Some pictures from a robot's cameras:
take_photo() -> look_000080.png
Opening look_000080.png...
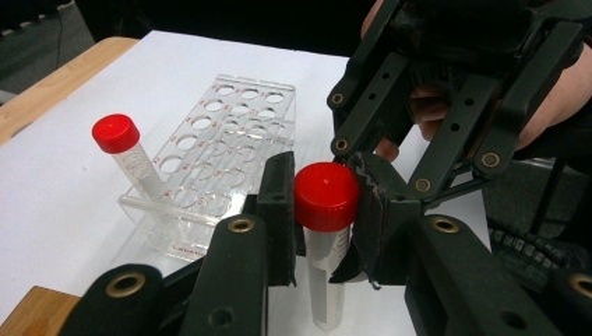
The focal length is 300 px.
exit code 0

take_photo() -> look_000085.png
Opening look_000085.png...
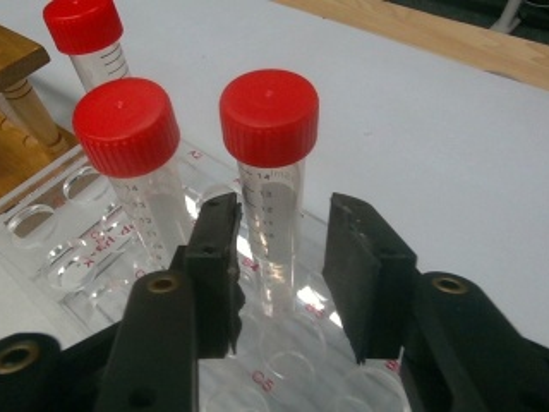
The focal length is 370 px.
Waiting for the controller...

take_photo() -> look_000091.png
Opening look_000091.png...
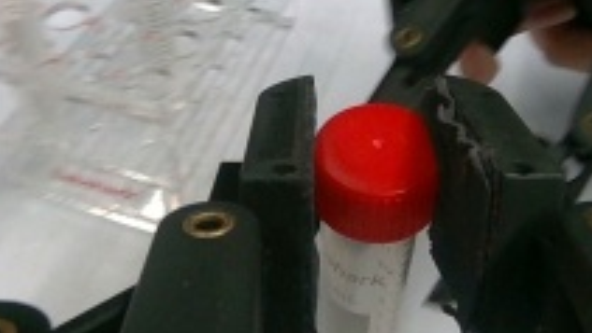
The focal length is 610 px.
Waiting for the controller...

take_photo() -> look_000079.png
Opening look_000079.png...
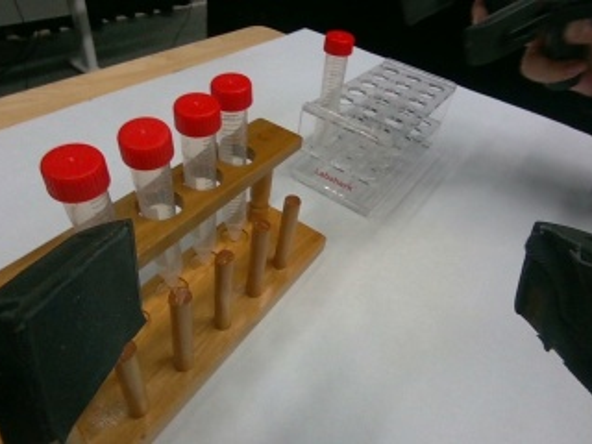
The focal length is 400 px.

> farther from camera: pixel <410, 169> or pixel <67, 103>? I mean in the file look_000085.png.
Pixel <67, 103>.
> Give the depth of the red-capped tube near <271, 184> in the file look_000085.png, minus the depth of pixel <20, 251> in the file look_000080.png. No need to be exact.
-176 mm.
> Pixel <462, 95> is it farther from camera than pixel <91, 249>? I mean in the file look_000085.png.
Yes.
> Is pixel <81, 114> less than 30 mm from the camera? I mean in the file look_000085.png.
No.
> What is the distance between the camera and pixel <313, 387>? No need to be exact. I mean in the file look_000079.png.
Roughly 227 mm.
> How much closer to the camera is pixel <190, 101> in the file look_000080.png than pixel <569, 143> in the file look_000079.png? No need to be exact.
104 mm.
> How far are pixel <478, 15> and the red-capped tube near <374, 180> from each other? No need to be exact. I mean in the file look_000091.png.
Roughly 87 mm.
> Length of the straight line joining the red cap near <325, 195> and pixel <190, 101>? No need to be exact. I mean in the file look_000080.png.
Roughly 348 mm.
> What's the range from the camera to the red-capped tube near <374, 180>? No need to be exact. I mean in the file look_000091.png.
Roughly 83 mm.
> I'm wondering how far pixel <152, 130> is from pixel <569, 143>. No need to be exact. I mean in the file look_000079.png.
Roughly 512 mm.
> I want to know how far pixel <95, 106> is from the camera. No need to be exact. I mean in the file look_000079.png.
Roughly 412 mm.
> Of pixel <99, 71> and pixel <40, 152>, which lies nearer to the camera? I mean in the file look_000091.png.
Pixel <99, 71>.
